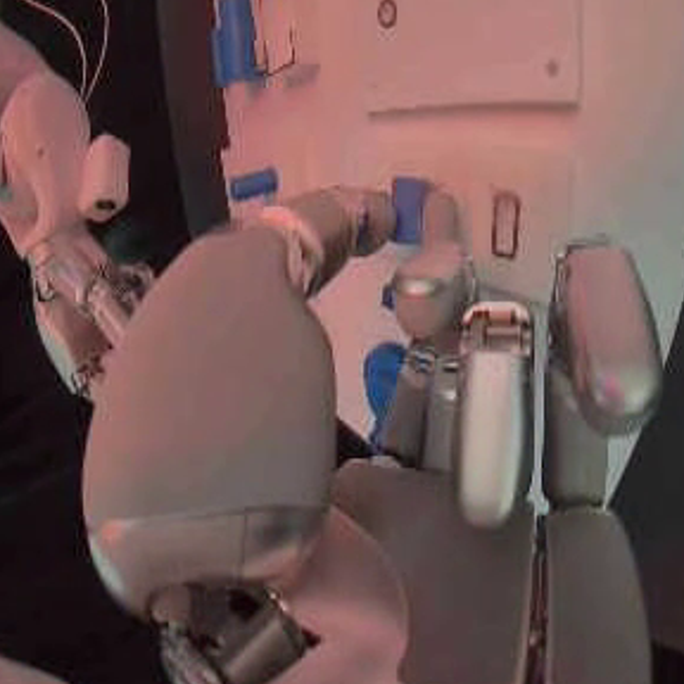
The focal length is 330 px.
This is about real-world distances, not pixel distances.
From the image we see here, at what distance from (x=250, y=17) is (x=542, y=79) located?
0.778ft

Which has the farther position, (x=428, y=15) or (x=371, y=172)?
(x=371, y=172)

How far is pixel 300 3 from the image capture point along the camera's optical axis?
0.529 feet

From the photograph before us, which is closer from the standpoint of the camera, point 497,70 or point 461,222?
point 497,70

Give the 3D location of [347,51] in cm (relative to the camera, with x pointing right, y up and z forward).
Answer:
(0.2, 13.9, 16.1)

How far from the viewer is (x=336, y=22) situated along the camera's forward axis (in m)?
0.158

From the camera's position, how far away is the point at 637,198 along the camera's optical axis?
8.1cm

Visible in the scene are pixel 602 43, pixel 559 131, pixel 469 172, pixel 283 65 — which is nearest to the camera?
pixel 602 43

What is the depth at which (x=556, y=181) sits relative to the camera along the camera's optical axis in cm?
10.5

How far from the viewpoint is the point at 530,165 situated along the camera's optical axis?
4.37 inches

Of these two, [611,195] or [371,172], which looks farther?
[371,172]

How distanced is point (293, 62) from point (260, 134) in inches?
3.97

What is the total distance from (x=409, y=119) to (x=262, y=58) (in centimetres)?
15.0

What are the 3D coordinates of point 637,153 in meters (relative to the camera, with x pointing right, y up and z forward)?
(0.106, 0.050, 0.075)

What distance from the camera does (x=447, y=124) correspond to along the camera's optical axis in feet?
0.439

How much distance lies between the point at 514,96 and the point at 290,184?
0.194m

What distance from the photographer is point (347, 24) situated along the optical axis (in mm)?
152

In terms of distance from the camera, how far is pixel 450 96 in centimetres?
12.3

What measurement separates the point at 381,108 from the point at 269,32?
11.9cm

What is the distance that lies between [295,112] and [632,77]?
22.1 centimetres

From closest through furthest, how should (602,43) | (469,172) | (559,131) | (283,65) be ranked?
(602,43) → (559,131) → (469,172) → (283,65)

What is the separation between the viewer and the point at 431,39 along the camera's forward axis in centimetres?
11.7

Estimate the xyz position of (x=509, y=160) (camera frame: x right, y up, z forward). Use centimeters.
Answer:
(7.2, 6.1, 11.7)
